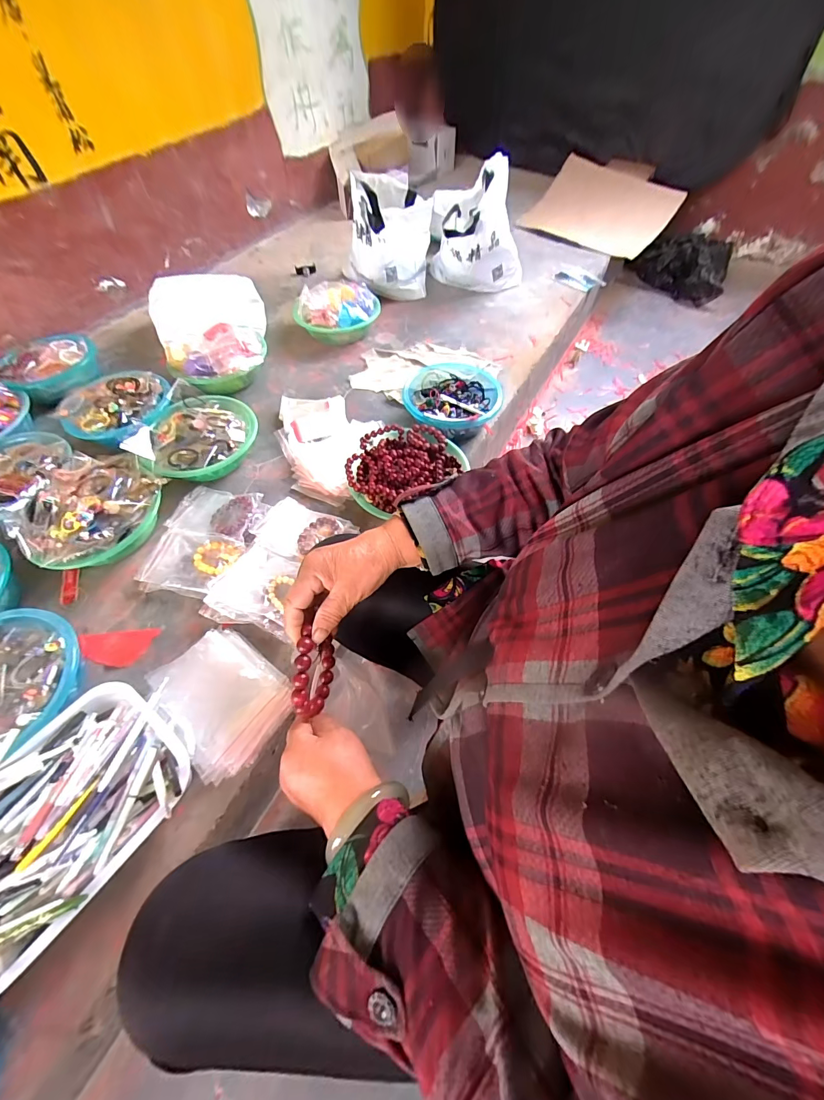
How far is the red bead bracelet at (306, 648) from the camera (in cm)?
37.4
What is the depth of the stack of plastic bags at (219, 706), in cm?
59.7
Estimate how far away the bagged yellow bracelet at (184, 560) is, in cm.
72.0
